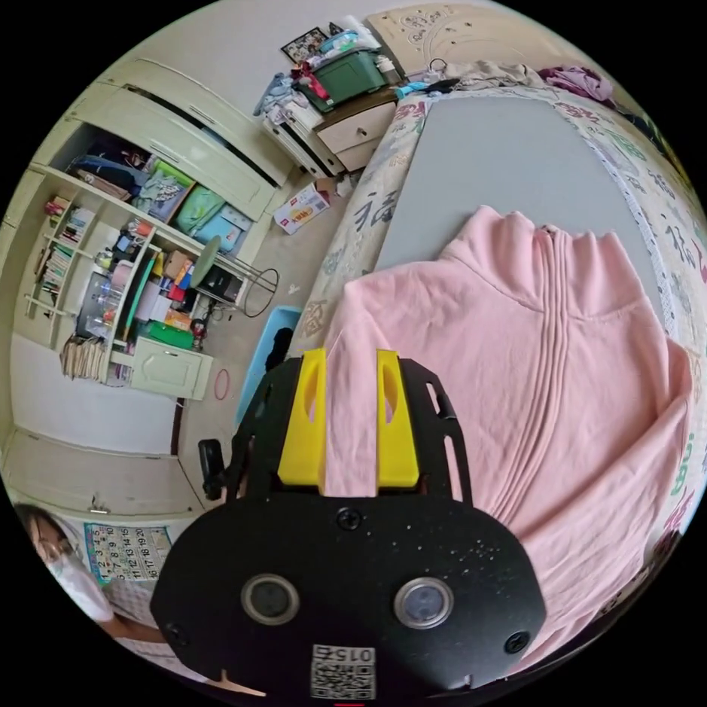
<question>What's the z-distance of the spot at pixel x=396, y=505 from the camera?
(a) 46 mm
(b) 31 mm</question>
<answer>(a) 46 mm</answer>
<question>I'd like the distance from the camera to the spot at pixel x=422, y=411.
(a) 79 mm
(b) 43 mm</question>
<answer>(a) 79 mm</answer>
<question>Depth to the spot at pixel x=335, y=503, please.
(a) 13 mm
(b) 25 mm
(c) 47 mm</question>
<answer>(c) 47 mm</answer>
